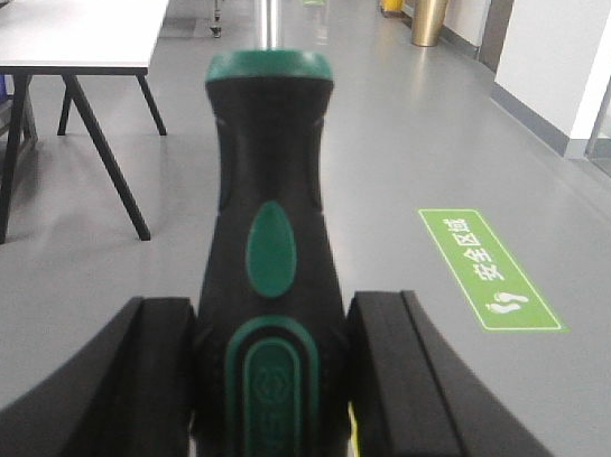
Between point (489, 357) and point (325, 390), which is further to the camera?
point (489, 357)

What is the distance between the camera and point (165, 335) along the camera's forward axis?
0.310 feet

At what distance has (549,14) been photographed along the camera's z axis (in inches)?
114.65

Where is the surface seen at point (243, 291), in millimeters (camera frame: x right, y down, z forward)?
(-11, 11, 95)

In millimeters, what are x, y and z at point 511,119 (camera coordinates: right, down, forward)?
(1212, -647, 3321)

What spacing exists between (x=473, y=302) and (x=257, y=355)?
1.867 meters

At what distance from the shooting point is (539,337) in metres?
1.750

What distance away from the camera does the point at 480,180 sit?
8.552 ft

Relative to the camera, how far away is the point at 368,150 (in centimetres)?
282.1

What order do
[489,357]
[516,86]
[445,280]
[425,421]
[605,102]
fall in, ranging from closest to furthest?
[425,421] < [489,357] < [445,280] < [605,102] < [516,86]

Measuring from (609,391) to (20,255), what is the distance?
186.5cm

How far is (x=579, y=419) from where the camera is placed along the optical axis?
1.504 meters

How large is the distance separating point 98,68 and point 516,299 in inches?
59.70

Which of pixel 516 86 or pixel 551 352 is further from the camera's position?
pixel 516 86

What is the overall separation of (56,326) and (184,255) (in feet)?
1.598

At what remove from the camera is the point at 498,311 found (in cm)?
183.4

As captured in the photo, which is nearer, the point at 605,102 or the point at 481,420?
the point at 481,420

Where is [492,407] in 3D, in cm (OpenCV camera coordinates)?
(2.6, 2.5, 8.1)

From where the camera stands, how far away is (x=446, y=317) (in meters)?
1.793

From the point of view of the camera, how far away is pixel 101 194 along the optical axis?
2.267 m

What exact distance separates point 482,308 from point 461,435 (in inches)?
73.52

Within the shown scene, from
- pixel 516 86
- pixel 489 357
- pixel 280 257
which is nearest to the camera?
pixel 280 257

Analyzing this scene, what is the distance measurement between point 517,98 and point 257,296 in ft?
11.511
